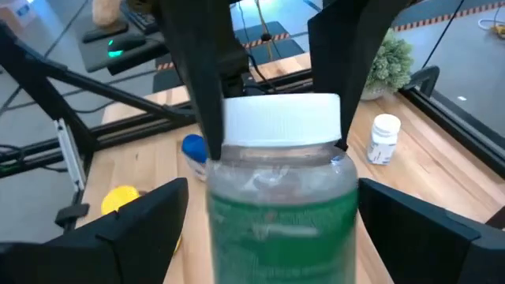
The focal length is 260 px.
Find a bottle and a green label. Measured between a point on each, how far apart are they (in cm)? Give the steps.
Bottle: at (282, 177), depth ≈ 8.6 cm
Green label: at (282, 244), depth ≈ 8.7 cm
Gap in the image plane ≈ 2.3 cm
Depth gap = 8.7 − 8.6 = 0.1 cm
Straight-line distance = √(gap in the image plane² + depth gap²) = √(2.3² + 0.1²) = 2.3 cm
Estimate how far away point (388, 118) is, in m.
0.419
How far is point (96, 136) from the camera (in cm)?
61.2
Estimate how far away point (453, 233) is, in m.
0.062
